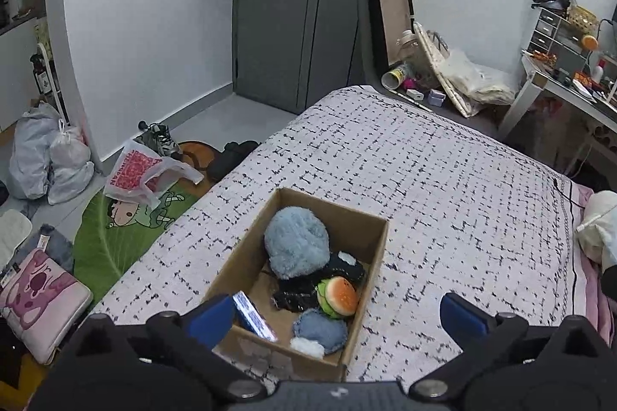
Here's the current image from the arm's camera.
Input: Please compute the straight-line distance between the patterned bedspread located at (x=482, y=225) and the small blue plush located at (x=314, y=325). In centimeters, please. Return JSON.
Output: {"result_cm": 34.5}
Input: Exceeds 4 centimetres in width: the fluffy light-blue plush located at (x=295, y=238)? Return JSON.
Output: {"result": true}
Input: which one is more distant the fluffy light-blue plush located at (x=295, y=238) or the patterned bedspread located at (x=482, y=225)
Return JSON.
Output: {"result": "patterned bedspread"}
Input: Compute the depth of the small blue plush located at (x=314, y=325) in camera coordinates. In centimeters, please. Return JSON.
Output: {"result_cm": 35.0}
